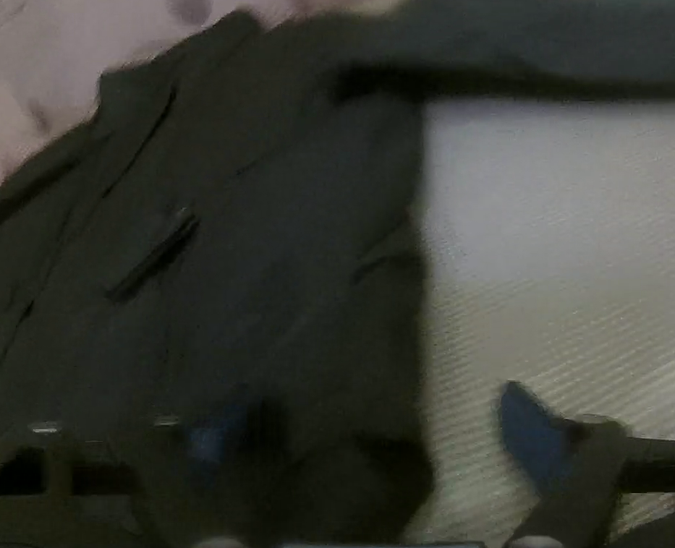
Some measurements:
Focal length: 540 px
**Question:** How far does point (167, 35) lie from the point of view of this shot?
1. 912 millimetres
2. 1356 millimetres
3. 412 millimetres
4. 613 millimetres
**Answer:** 4

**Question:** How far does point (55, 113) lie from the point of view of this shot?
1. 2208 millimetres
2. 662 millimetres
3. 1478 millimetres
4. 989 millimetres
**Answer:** 2

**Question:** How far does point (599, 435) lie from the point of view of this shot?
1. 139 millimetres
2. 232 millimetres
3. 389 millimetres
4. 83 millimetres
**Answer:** 4

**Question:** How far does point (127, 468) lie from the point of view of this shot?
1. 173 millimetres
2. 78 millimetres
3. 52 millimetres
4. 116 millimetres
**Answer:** 2

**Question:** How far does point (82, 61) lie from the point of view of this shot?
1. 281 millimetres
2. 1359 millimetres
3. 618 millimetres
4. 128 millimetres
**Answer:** 3

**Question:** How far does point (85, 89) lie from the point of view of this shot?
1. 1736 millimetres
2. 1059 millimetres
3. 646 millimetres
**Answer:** 3

